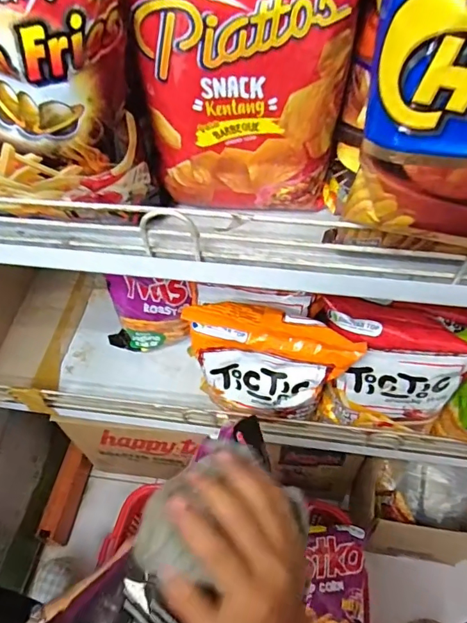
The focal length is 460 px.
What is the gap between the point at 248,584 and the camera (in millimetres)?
275

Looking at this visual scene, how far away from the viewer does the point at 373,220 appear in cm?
30.3

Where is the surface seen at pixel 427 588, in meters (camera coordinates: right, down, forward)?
(0.397, 0.567, 0.874)

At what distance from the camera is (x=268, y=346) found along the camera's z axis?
0.453 metres

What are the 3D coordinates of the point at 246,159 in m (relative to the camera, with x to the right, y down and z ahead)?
(0.010, -0.109, 0.352)

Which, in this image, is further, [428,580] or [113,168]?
[428,580]

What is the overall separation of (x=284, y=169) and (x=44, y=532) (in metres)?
0.823

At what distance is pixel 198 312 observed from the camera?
1.486ft

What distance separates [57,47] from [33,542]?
2.762 feet

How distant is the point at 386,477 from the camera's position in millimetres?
867

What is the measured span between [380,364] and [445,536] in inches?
18.29

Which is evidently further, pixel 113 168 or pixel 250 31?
pixel 113 168

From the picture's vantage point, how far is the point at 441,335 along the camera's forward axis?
44.6 centimetres

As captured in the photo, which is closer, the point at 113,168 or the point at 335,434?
the point at 113,168

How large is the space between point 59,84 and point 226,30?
9.8 cm

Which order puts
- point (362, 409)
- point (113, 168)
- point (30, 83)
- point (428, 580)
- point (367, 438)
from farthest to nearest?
point (428, 580), point (367, 438), point (362, 409), point (113, 168), point (30, 83)

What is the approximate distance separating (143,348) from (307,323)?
0.962ft

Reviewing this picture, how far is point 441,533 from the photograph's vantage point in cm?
73.5

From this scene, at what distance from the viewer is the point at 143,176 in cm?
35.7

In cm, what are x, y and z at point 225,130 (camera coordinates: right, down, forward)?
(-0.5, -12.2, 33.3)

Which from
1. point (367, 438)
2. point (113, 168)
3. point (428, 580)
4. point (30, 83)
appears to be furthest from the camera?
point (428, 580)

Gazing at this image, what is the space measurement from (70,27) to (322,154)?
18.6 centimetres

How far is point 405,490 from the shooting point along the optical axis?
2.773 feet
